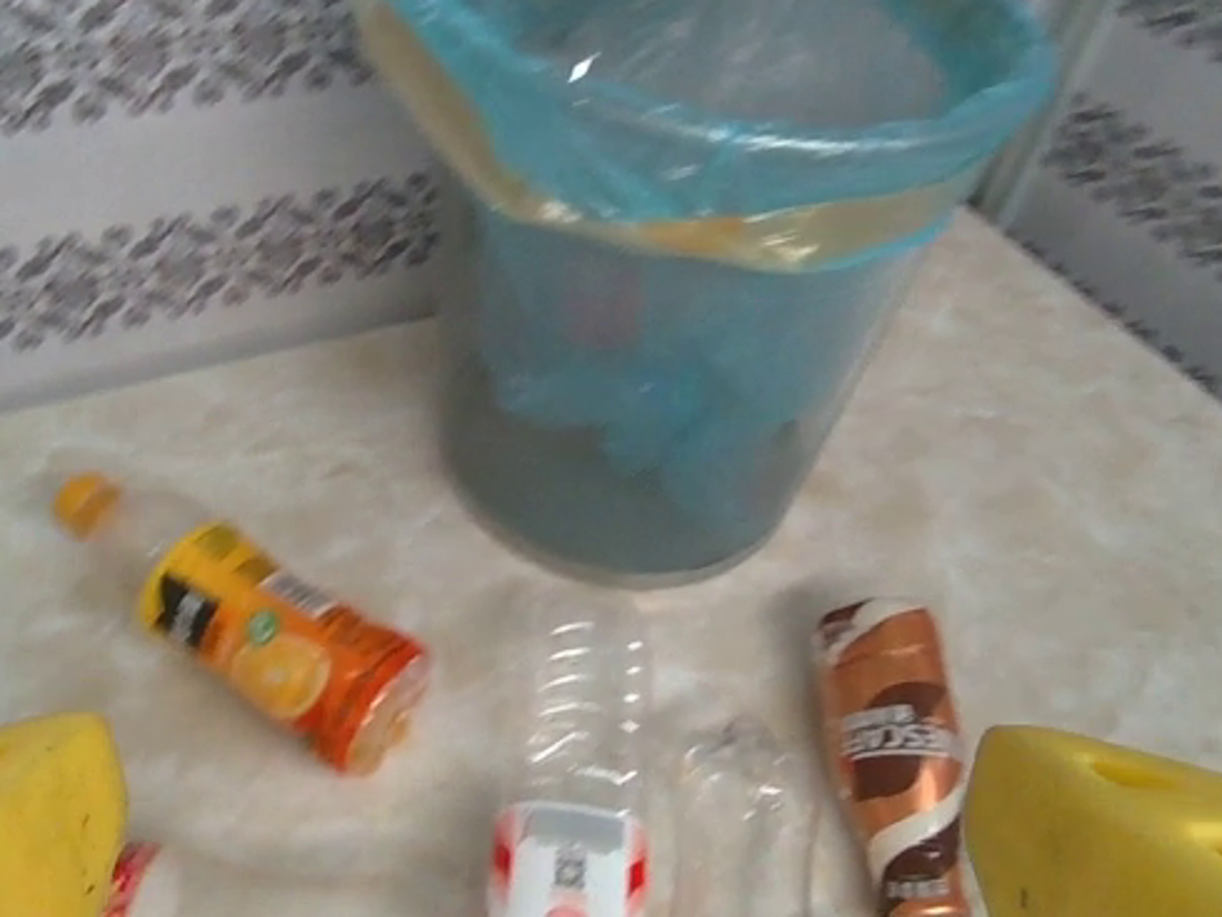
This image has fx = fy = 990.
the bottle seen at column 341, row 678 range from camera = 40.9 centimetres.
gripper opening for the bottle seen at column 341, row 678 = 5.4 centimetres.
the bottle seen at column 341, row 678–the bin seen at column 623, row 363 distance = 17.7 centimetres.
estimated depth of the bin seen at column 623, row 363 = 41.9 centimetres.
